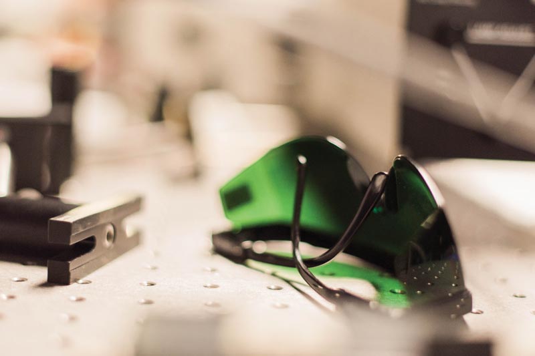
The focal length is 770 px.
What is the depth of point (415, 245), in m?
0.37
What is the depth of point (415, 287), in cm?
36.4
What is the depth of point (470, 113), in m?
0.47
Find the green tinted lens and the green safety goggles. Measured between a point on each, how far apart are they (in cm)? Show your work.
Green tinted lens: at (280, 185), depth ≈ 42.6 cm
Green safety goggles: at (346, 225), depth ≈ 40.6 cm
Gap in the image plane ≈ 4.1 cm
Depth gap = 42.6 - 40.6 = 2.0 cm
Straight-line distance = √(gap in the image plane² + depth gap²) = √(4.1² + 2.0²) = 4.6 cm
